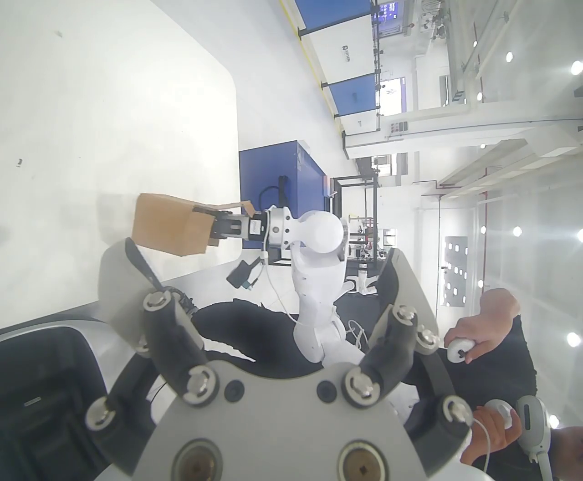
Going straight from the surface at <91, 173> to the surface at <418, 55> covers 755.6 cm.
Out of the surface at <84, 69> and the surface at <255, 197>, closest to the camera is the surface at <84, 69>.
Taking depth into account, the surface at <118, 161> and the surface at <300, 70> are 389.7 cm apart.
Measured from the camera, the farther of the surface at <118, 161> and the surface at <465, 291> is the surface at <465, 291>.
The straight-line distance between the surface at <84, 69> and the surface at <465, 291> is 824.6 cm.
